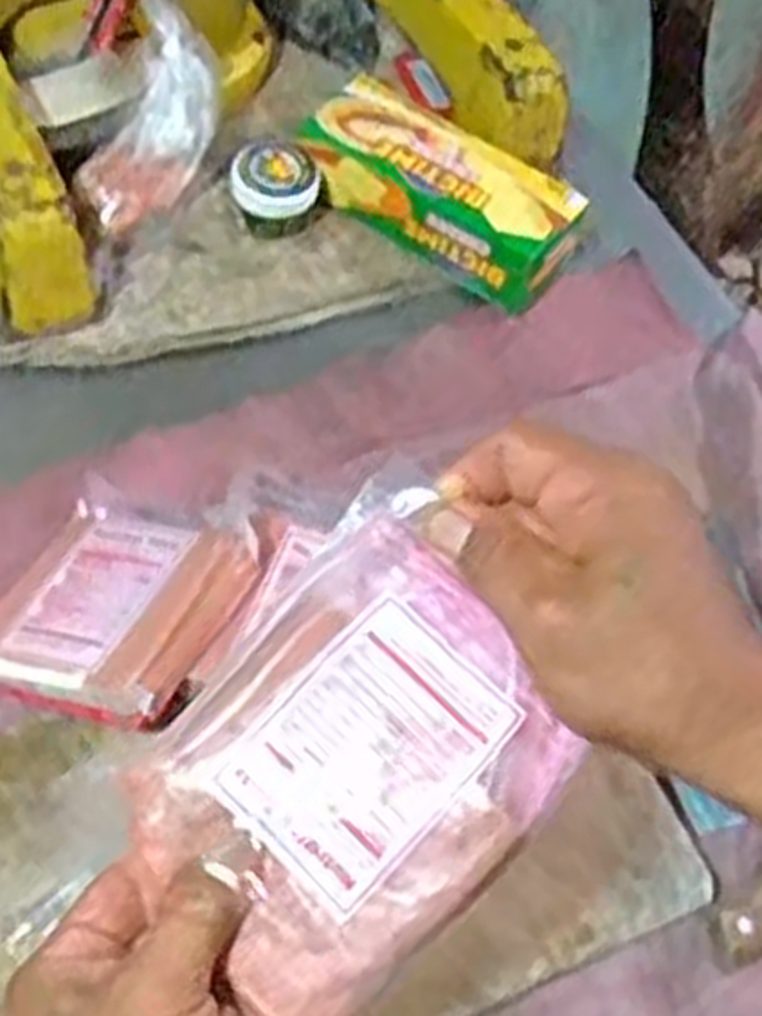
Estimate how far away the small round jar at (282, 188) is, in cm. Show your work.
Edges: (276, 139), (276, 237)
Actual size ≈ 5.7 cm
Apparent size = 237 − 139 = 98 px
Focal length ≈ 1430 px
Depth = focal length × actual size / apparent size = 1430 × 5.7 / 98 = 83.2 cm
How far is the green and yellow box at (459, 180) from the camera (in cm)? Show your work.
Edges: (302, 122), (562, 262)
Actual size ≈ 17.1 cm
Apparent size = √((562 − 302)² + (262 − 122)²) = 295 px
Depth = focal length × actual size / apparent size = 1430 × 17.1 / 295 = 82.9 cm
